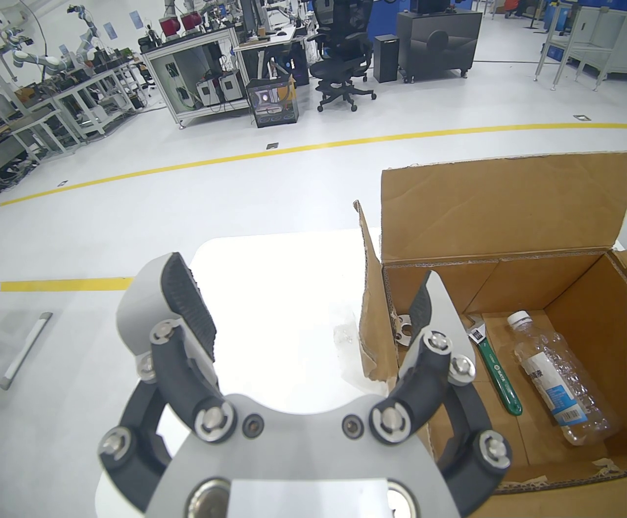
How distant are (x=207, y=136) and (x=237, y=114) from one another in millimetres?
598

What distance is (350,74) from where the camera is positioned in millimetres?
2494

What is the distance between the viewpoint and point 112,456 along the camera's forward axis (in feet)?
0.208

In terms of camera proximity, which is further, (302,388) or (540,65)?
(540,65)

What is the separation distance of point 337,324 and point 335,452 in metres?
0.395

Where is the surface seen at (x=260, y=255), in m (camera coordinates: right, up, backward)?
(-0.110, 0.013, -0.580)

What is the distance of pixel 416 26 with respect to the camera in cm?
239.5

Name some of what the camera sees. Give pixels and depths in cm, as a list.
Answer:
- box (490,220): 27.8 cm
- wrench (496,373): 34.1 cm

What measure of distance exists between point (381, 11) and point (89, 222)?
4465mm

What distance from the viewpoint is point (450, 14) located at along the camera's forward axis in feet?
7.442

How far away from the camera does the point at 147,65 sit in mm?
2469

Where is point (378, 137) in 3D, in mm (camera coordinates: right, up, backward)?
(665, 1124, -2092)

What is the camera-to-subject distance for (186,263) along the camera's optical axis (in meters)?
1.473

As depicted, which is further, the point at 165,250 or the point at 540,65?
the point at 540,65

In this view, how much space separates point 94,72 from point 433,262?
18.916 ft

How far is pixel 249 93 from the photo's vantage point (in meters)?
2.394

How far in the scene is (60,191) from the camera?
246.3 centimetres

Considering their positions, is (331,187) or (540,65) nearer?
(331,187)
